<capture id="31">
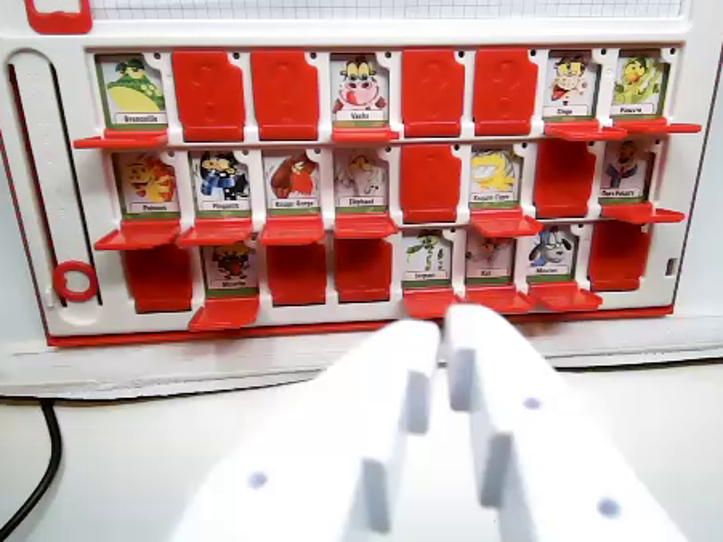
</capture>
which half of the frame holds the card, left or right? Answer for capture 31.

left

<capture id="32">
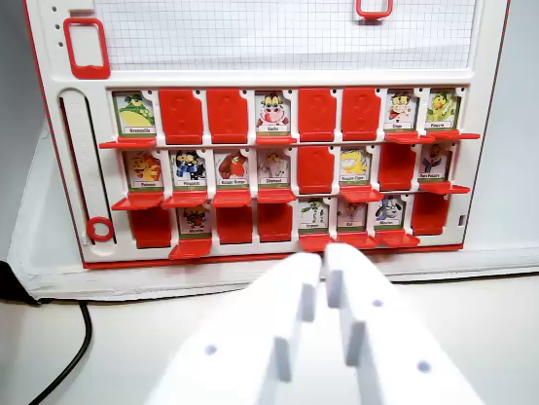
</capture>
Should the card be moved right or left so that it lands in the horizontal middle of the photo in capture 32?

right

